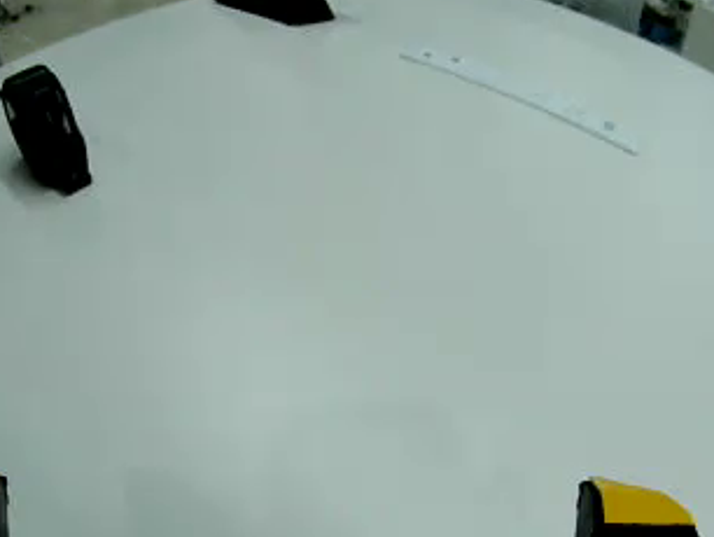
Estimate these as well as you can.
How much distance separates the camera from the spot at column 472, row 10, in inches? 28 in
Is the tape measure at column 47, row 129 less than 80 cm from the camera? Yes
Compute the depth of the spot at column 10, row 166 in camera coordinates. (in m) 0.35 m
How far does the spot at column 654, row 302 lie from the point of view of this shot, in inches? 11 in
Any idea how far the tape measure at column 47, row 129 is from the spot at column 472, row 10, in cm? 65 cm
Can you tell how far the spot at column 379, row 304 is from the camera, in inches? 11 in
